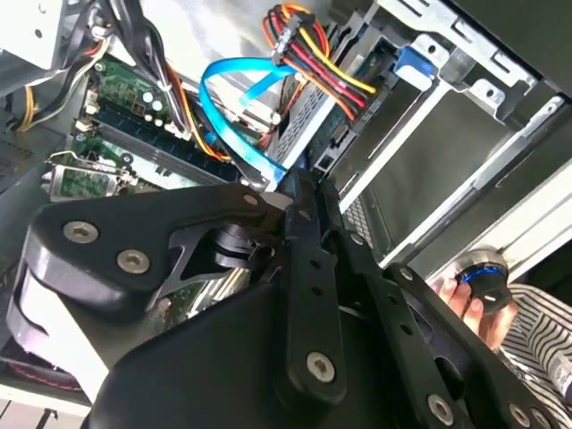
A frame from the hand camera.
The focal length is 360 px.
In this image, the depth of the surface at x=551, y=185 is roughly 37.6 cm.
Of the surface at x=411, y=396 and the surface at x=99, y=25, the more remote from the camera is the surface at x=99, y=25.
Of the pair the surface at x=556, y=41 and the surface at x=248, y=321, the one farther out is the surface at x=556, y=41.
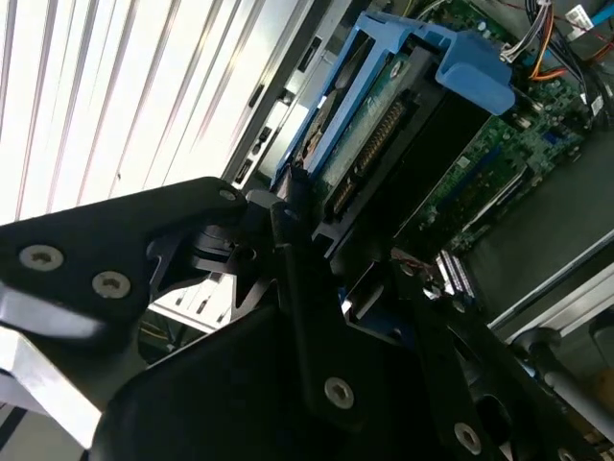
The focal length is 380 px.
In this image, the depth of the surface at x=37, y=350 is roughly 6.1 cm.
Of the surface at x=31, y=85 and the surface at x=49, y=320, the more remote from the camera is the surface at x=31, y=85.
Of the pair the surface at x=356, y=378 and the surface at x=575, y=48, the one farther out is the surface at x=575, y=48.
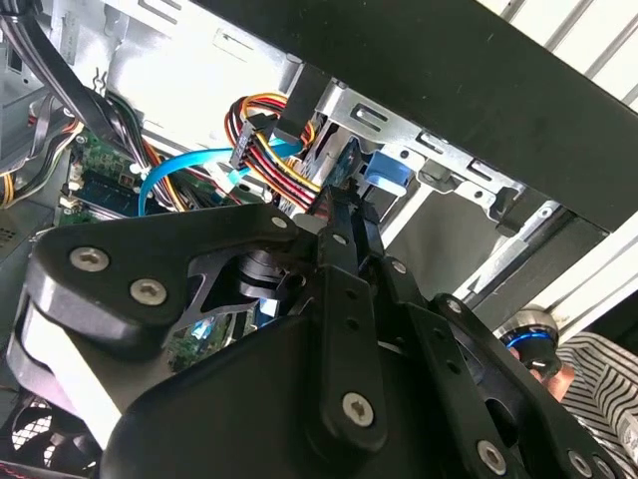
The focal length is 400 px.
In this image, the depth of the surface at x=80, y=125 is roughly 27.5 cm.
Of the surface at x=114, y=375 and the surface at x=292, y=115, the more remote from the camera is the surface at x=292, y=115.
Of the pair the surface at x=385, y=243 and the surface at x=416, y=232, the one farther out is the surface at x=416, y=232.
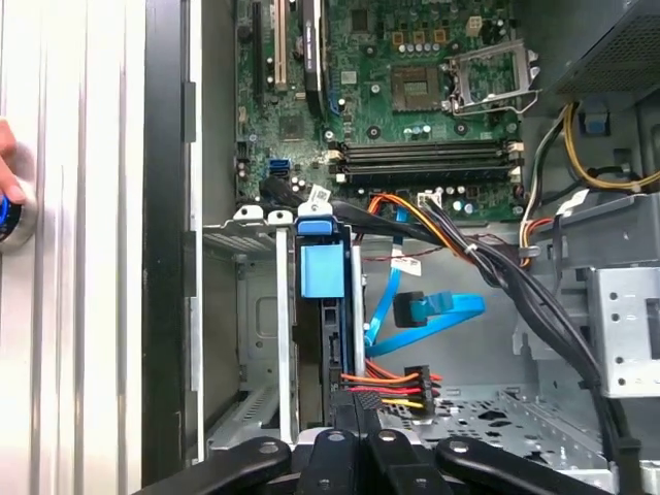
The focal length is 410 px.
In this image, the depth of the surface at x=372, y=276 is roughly 35.4 cm.
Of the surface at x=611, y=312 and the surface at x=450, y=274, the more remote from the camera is the surface at x=450, y=274.
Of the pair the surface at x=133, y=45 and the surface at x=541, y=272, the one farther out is the surface at x=133, y=45.
